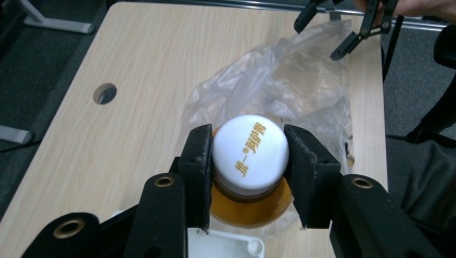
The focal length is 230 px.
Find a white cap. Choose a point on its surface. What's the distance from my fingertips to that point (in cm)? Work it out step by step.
Where the fingertips would meet: pixel (249, 142), depth ~ 11.2 cm
White cap: pixel (251, 143), depth ~ 8.7 cm
Forward = object depth - fingertip depth = 8.7 - 11.2 = -2.5 cm
Right of the fingertips ~ -0.2 cm
Down from the fingertips ~ -0.1 cm
Straight-line distance = sqrt(forward**2 + right**2 + down**2) = sqrt((-2.5)**2 + (-0.2)**2 + (-0.1)**2) = 2.5 cm
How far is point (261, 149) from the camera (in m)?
0.09
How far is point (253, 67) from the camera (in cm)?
35.3
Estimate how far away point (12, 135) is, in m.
1.21
